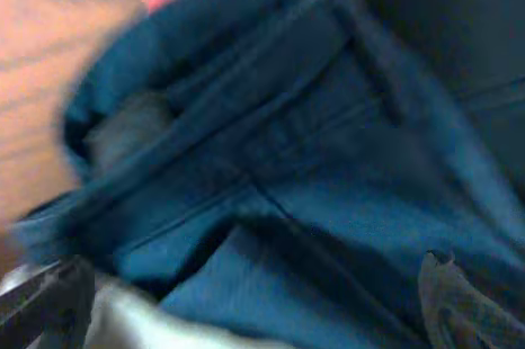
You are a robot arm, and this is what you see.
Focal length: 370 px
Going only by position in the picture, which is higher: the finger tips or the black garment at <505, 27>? The black garment at <505, 27>
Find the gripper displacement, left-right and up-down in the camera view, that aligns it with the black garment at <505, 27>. Right: 11 cm; up: 5 cm
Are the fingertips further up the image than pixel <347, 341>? Yes
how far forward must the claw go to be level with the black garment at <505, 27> About 9 cm
